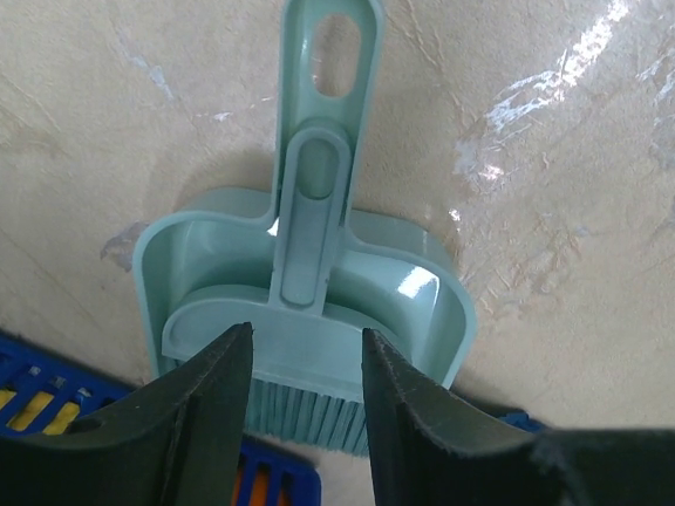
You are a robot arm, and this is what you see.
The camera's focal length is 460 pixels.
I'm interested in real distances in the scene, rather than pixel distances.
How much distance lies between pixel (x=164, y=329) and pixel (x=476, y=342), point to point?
about 14.5 centimetres
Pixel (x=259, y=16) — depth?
about 15.6 centimetres
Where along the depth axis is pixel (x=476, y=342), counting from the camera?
about 21.3 centimetres
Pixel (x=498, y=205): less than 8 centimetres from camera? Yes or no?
no
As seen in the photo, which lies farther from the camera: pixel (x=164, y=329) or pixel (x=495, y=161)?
pixel (x=164, y=329)
